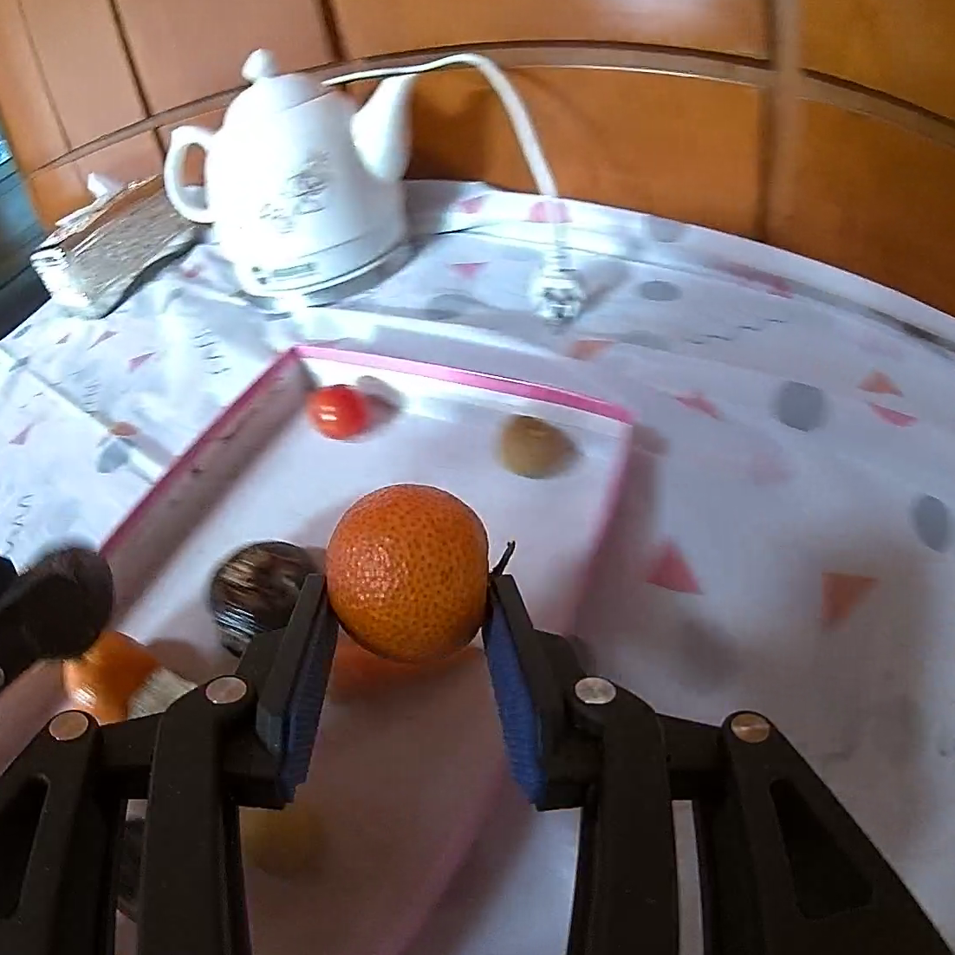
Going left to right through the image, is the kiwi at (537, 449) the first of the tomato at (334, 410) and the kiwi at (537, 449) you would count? No
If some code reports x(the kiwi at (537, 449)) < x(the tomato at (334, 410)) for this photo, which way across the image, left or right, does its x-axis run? Left
